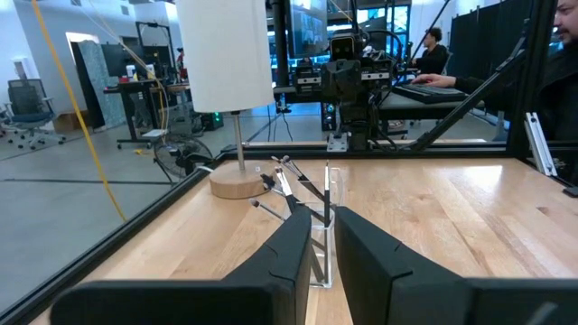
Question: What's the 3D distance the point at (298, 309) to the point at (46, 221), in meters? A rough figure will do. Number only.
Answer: 3.05

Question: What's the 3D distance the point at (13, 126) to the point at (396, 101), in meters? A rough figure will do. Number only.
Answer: 6.23

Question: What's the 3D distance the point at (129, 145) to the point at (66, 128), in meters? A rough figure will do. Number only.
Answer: 1.74

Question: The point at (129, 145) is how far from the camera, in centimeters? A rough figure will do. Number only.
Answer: 447

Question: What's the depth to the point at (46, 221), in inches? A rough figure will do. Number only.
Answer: 92

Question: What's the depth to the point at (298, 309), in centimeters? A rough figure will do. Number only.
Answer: 6

